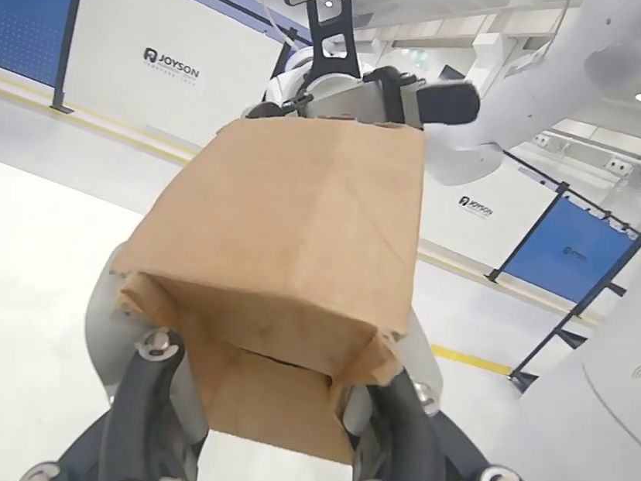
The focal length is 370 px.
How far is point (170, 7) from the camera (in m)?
2.458
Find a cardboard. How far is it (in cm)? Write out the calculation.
Location: (279, 250)
Edges: (113, 260), (410, 298)
Size in the image = √((410 − 113)² + (298 − 260)²) = 299 px
True size ≈ 6.9 cm
Distance from the camera = focal length × true size / size in the image = 370 × 6.9 / 299 = 8.5 cm
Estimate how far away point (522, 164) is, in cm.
342.4
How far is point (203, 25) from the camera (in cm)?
253.1
